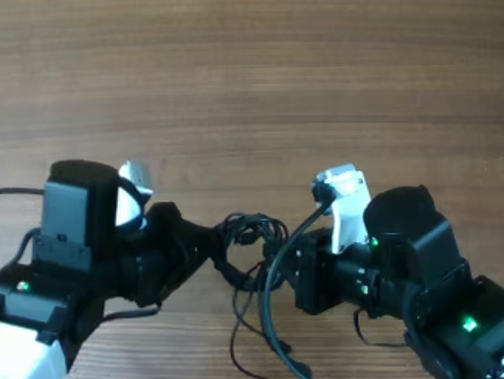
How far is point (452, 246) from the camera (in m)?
0.546
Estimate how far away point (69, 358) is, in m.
0.559
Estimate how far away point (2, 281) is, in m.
0.546
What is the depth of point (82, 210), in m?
0.565
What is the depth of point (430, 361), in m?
0.554
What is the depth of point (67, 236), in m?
0.575
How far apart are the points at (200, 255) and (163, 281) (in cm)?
5.4
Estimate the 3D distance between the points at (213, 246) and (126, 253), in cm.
13.0
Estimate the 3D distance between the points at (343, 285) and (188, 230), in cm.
18.2
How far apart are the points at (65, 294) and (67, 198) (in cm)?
7.8
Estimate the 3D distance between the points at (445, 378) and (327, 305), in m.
0.152
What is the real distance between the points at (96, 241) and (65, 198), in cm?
5.2
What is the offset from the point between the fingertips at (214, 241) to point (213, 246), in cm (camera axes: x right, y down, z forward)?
-0.1, 0.5, -1.6
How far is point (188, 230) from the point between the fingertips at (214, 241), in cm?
4.5
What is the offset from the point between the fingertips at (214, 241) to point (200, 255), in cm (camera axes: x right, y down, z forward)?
-1.1, 1.6, -5.0
